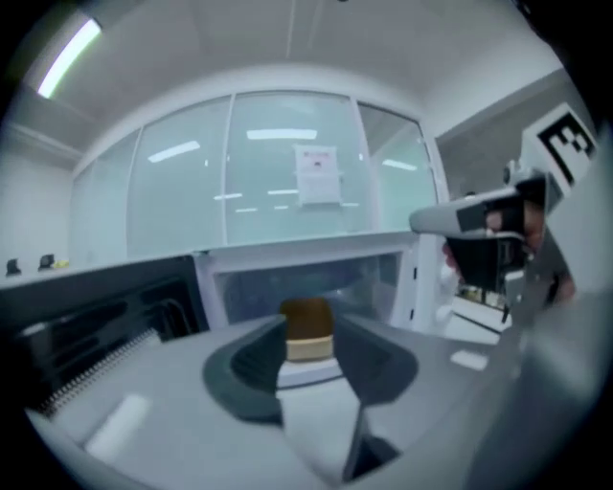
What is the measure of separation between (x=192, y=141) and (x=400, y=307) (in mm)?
1586

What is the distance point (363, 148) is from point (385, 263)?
117.5 centimetres

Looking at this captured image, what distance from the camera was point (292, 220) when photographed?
97.6cm

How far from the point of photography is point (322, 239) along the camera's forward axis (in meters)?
0.180

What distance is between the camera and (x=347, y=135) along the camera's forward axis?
39.36 inches

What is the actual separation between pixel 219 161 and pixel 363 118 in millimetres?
1382

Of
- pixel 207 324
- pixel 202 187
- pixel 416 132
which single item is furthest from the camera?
pixel 416 132

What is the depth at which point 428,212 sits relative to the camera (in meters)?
0.111

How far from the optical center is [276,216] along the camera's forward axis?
3.151ft

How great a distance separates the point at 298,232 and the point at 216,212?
59.2 cm

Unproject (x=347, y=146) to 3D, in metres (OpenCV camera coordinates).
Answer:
(0.315, -0.786, 1.003)

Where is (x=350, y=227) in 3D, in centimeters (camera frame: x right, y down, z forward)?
(31.1, -13.1, 103.3)

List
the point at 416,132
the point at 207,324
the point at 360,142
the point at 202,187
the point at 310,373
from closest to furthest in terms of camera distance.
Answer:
the point at 207,324
the point at 310,373
the point at 202,187
the point at 360,142
the point at 416,132

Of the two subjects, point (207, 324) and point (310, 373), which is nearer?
point (207, 324)

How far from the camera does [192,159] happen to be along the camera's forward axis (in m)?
0.850

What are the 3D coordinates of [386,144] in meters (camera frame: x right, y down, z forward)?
(0.842, -1.084, 1.248)

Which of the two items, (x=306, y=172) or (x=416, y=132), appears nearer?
(x=306, y=172)

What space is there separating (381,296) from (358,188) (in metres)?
0.967

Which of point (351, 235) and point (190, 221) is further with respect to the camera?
point (190, 221)

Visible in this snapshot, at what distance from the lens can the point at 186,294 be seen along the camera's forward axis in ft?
0.406

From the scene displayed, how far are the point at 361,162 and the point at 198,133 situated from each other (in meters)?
1.362

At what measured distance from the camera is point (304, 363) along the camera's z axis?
206 mm

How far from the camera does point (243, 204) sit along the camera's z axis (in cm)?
92.6
